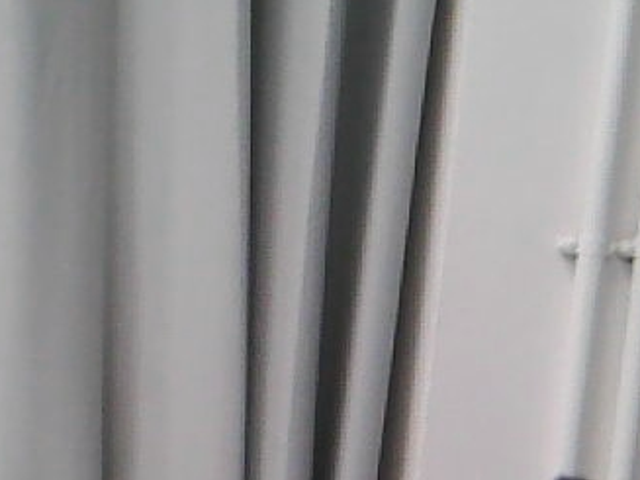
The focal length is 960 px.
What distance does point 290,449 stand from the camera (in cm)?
76.7

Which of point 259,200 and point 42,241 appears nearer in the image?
point 42,241

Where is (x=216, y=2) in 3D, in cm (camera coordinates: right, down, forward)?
(-8.0, -18.1, 74.1)

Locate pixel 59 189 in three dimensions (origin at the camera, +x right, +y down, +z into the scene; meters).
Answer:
(-0.197, -0.039, 0.718)

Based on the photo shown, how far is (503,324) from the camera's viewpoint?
0.791m

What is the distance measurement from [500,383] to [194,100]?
0.336 meters

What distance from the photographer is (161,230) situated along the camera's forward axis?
75.5 centimetres

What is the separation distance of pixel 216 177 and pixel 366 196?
0.127m

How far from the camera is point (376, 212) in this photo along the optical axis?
0.783 meters

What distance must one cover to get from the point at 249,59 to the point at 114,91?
0.356 feet

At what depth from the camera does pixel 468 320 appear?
78.7 cm

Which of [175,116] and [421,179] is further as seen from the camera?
[421,179]

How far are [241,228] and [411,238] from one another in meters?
0.149

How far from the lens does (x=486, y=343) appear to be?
79.0cm

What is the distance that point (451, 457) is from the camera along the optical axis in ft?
2.598

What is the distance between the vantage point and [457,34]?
0.780 meters

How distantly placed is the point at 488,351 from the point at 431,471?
0.358ft

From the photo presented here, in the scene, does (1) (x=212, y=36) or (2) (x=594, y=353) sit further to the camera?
(2) (x=594, y=353)

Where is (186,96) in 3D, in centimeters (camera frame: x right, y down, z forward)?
(-10.4, -11.1, 74.7)

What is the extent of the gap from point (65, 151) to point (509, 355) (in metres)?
0.391

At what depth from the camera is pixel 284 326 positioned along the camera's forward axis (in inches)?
30.10
